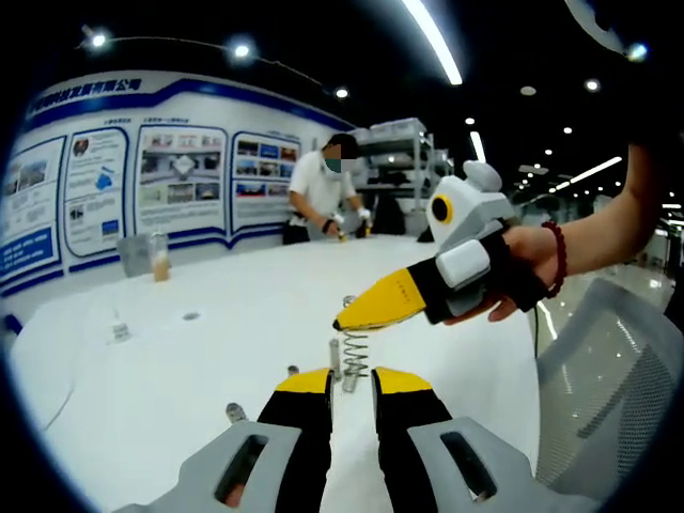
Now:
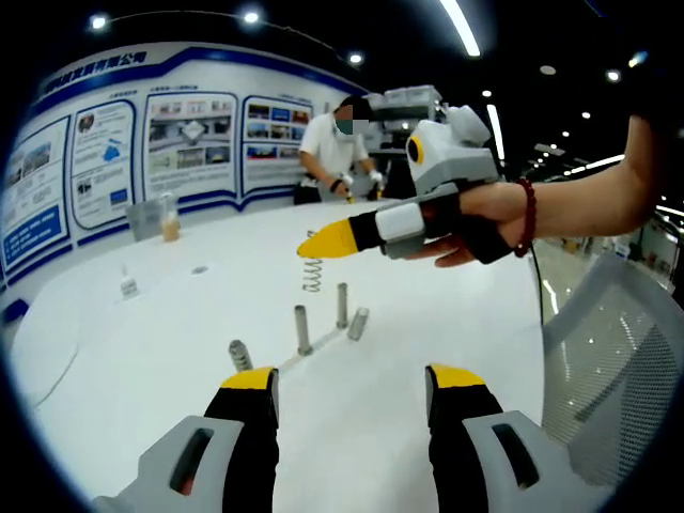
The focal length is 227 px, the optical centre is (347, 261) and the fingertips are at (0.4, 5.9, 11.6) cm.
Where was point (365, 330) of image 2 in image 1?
[359, 381]
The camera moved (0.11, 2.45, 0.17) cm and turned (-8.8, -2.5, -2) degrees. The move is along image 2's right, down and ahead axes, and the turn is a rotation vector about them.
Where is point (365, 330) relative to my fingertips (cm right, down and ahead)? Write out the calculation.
In image 1: (359, 381)
Lens distortion: too large to triangulate
Depth by eye ≈ 27.3 cm
Right of the camera ≈ 2.2 cm
Down from the camera ≈ 8.5 cm
From the fingertips = (right, down, depth) − fingertips = (2.2, 8.5, 27.3) − (0.4, 5.9, 11.6) = (1.8, 2.6, 15.7) cm
Between the fingers? no
